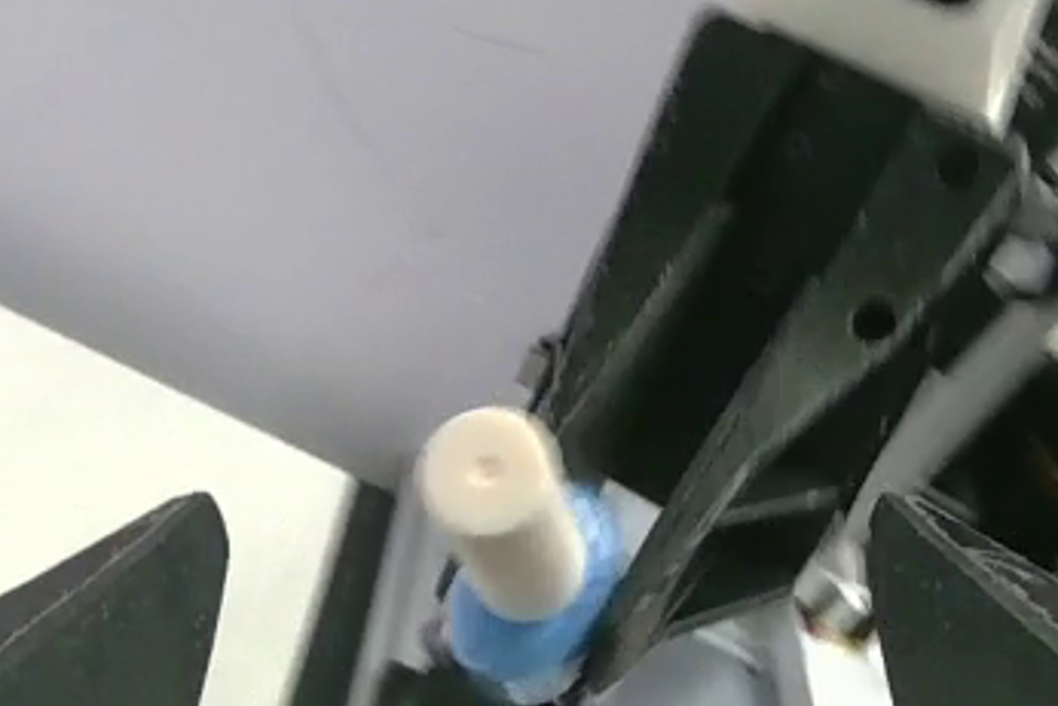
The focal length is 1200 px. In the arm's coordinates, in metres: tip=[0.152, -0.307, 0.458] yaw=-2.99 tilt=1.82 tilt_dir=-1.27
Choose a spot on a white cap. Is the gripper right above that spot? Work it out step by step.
White cap: at (493, 469)
Spot straight below the gripper: (544, 520)
Offset right in the image ≈ -0.011 m
Offset up in the image ≈ -0.006 m (measured parallel to the ground, though from here the point appears above the landing spot)
Image right, in the arm's axes = (cos(yaw), sin(yaw)) = (cos(-2.99), sin(-2.99)) = (-0.989, -0.151)
Image up, in the arm's axes = (-sin(yaw), cos(yaw)) = (0.151, -0.989)
Move = offset right · image right + offset up · image up = -0.011 · (-0.989, -0.151) + (-0.006) · (0.151, -0.989) = (0.010, 0.008) m
Target = tip + move = (0.152, -0.307) + (0.010, 0.008) = (0.162, -0.299) m
Distance to move = √(0.010² + 0.008²) = 0.013 m
Lined up (within 0.02 m)? 0.013 < 0.02, so yes
